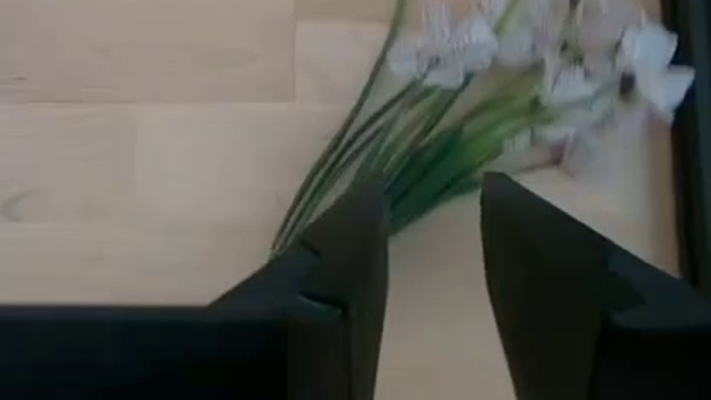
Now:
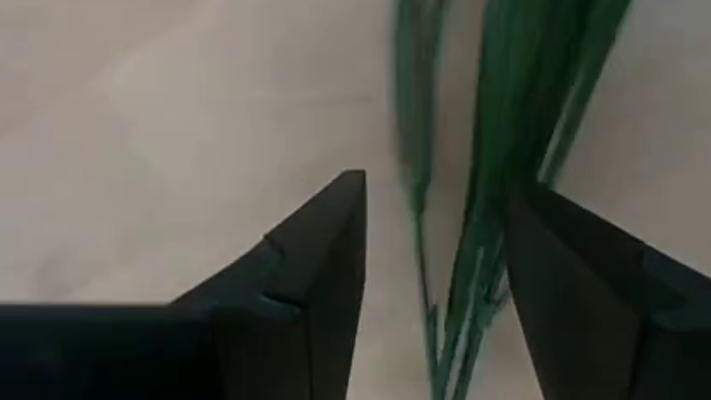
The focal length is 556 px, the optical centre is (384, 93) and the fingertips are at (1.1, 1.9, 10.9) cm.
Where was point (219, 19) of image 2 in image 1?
[222, 116]
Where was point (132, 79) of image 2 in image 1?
[154, 119]
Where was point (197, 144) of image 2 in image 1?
[170, 174]
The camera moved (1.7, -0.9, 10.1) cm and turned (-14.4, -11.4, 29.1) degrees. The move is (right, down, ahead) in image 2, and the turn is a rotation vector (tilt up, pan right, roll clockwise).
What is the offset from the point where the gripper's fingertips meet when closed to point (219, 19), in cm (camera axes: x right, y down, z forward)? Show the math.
Same point in image 1: (222, 116)
Lens distortion: small
With the camera's turn undone = (222, 116) rotated by (14.4, 11.4, -29.1) degrees = (328, 29)
Shift in x = 328 - 219 = 109 px
Pixels from centre = 328 - 384 = -56 px
Depth = (focal length × move right - pixels from centre × move ahead) / shift = (556 × 1.7 - (-56) × 10.1) / 109 = (945.2 - (-565.6)) / 109 = 1510.8 / 109 = 13.9 cm
Right of the camera = (x - centre x) × depth / focal length = (219 - 384) × 13.9 / 556 = -4.1 cm
Down from the camera = (y - centre y) × depth / focal length = (19 - 93) × 13.9 / 556 = -1.9 cm
Offset = (right, down, depth) - fingertips = (-4.1, -1.9, 13.9) - (1.1, 1.9, 10.9) = (-5.2, -3.8, 3.0) cm
If I closed now, would that point be between the fingertips? no
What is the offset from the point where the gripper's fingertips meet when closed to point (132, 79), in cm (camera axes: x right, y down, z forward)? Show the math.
Same point in image 1: (154, 119)
Lens distortion: small
With the camera's turn undone = (154, 119) rotated by (14.4, 11.4, -29.1) degrees = (277, 62)
Shift in x = 277 - 132 = 145 px
Pixels from centre = 277 - 384 = -107 px
Depth = (focal length × move right - pixels from centre × move ahead) / shift = (556 × 1.7 - (-107) × 10.1) / 145 = (945.2 - (-1080.7)) / 145 = 2025.9 / 145 = 14.0 cm
Right of the camera = (x - centre x) × depth / focal length = (132 - 384) × 14.0 / 556 = -6.3 cm
Down from the camera = (y - centre y) × depth / focal length = (79 - 93) × 14.0 / 556 = -0.4 cm
Offset = (right, down, depth) - fingertips = (-6.3, -0.4, 14.0) - (1.1, 1.9, 10.9) = (-7.4, -2.3, 3.1) cm
If I closed now, would that point be between the fingertips? no
